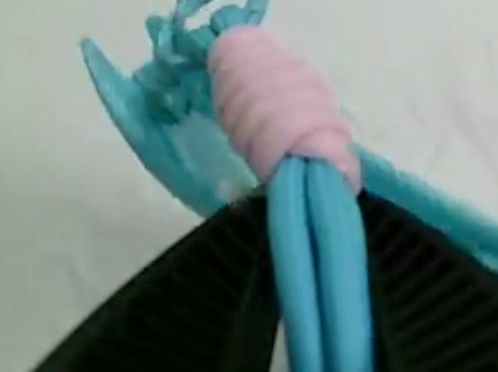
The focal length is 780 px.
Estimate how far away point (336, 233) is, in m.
0.110
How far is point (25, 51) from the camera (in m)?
0.420
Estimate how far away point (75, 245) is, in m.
0.367
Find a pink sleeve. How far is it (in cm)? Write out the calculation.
Position in the image: (275, 106)
Opposite edges: (235, 148), (326, 87)
Span in the image = sqrt((326 - 235)^2 + (148 - 87)^2) = 110 px
Real span: about 1.8 cm
Distance from the camera = focal length * real span / span in the image = 780 * 1.8 / 110 = 12.8 cm
